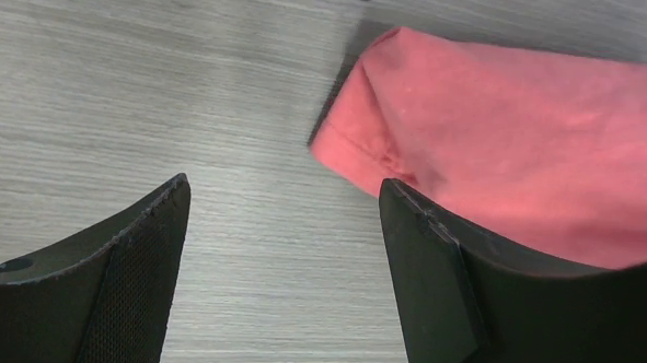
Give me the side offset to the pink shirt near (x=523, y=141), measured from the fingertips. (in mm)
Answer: right by 143 mm
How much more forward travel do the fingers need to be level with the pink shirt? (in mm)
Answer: approx. 81 mm
